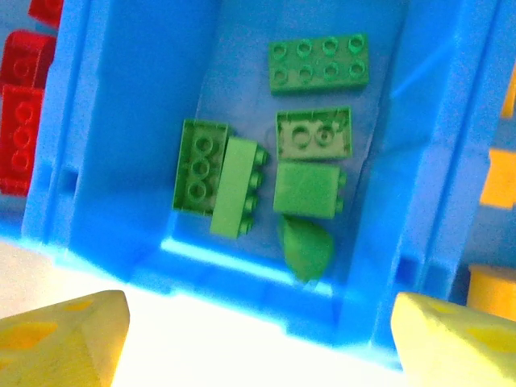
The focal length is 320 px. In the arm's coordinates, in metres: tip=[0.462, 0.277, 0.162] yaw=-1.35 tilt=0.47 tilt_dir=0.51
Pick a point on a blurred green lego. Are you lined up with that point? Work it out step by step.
Blurred green lego: at (305, 246)
Spot straight below the gripper: (283, 244)
Offset right in the picture ~ 0.013 m
Offset up in the picture ~ -0.001 m
Picture right, in the arm's axes = (cos(yaw), sin(yaw)) = (cos(-1.35), sin(-1.35)) = (0.219, -0.976)
Picture up, in the arm's axes = (-sin(yaw), cos(yaw)) = (0.976, 0.219)
Move = offset right * picture right + offset up * picture up = 0.013 * (0.219, -0.976) + (-0.001) * (0.976, 0.219) = (0.002, -0.013) m
Target = tip + move = (0.462, 0.277) + (0.002, -0.013) = (0.464, 0.264) m
Distance to move = sqrt(0.002**2 + (-0.013)**2) = 0.013 m
Lined up (within 0.02 m)? 0.013 < 0.02, so yes
